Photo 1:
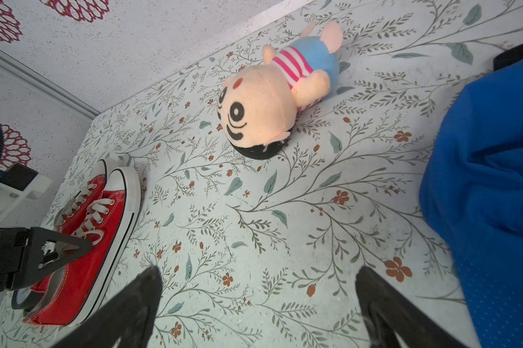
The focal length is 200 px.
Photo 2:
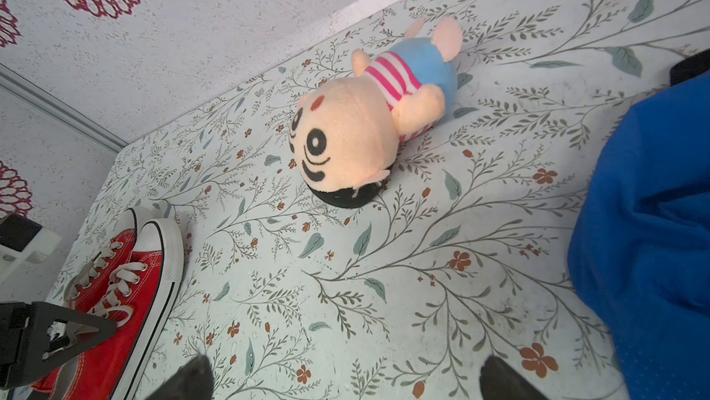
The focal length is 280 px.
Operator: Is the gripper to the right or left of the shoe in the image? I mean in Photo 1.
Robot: right
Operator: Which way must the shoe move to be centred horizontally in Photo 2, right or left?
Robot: right
